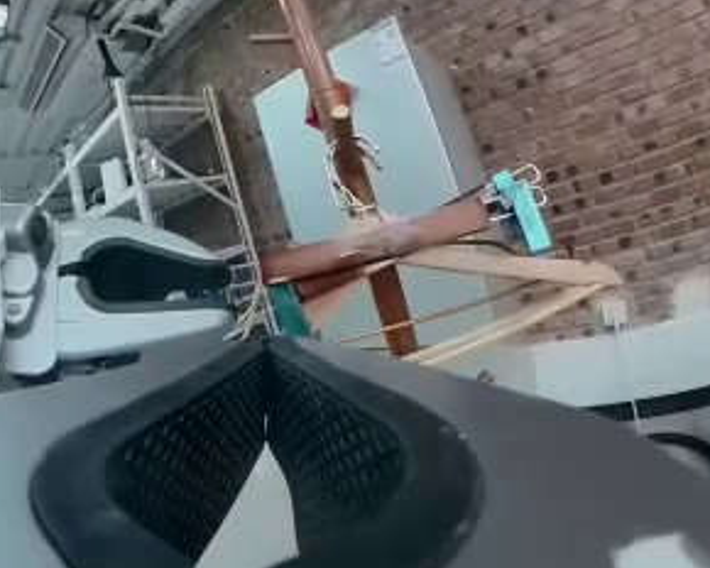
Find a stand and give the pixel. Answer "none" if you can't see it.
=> (299, 42)
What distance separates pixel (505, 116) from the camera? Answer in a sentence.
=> Pixel (505, 116) is at a depth of 1.25 m.
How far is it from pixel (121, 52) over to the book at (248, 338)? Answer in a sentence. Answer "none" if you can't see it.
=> none
